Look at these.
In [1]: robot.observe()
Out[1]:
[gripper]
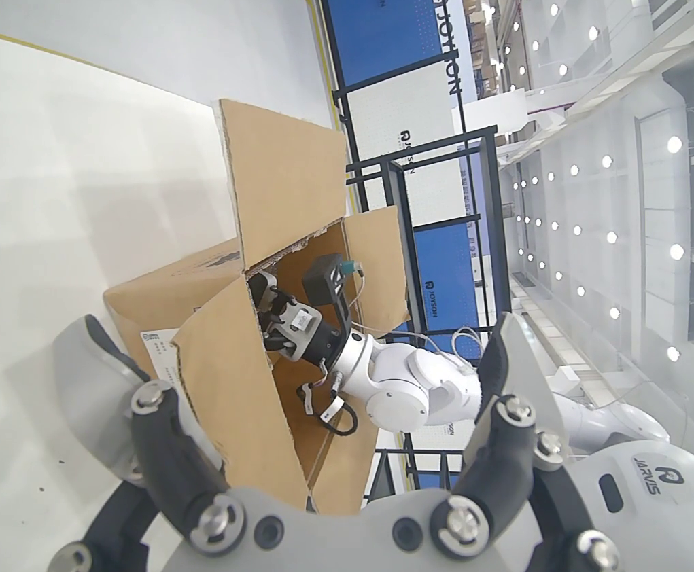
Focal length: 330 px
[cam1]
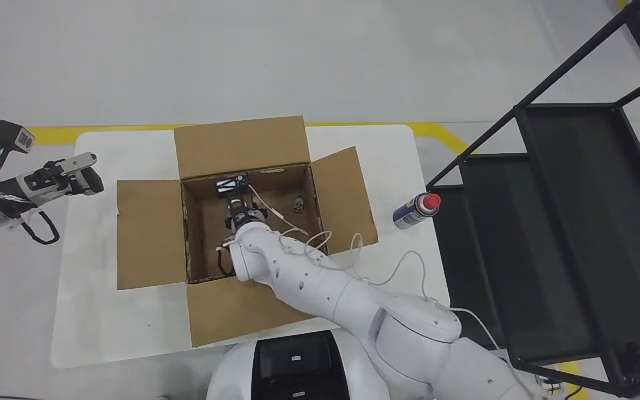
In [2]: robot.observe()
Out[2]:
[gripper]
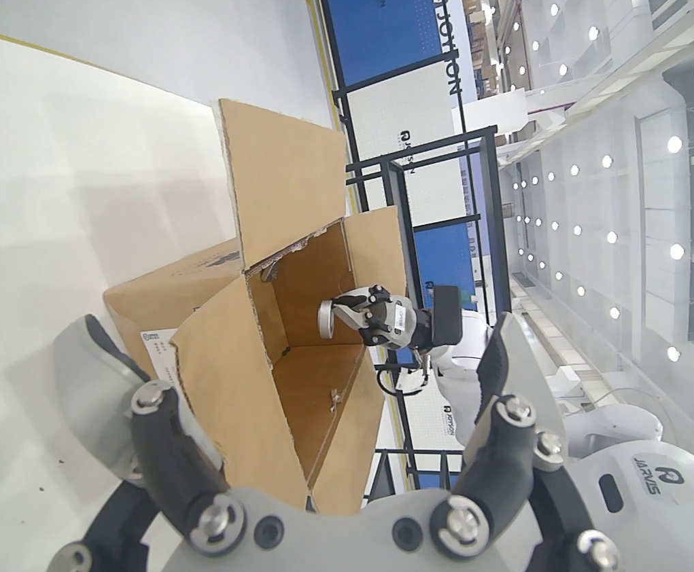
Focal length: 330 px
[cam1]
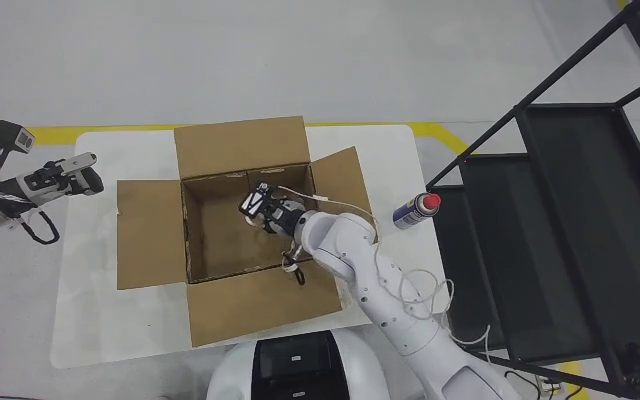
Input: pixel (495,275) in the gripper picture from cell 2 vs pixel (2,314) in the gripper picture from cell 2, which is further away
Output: pixel (495,275) in the gripper picture from cell 2
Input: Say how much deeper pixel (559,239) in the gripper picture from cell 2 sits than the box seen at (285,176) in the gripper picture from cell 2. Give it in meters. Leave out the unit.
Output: 5.53
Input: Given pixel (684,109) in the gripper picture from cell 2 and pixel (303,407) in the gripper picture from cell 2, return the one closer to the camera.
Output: pixel (303,407) in the gripper picture from cell 2
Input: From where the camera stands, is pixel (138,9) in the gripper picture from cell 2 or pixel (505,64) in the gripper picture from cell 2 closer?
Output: pixel (138,9) in the gripper picture from cell 2
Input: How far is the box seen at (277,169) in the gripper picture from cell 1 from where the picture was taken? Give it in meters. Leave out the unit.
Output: 0.28
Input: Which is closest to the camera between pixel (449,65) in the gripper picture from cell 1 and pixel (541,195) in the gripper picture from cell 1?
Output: pixel (449,65) in the gripper picture from cell 1
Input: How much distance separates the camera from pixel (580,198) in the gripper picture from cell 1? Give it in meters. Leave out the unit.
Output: 5.22
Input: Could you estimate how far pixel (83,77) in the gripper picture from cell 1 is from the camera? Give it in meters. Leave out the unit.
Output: 0.31
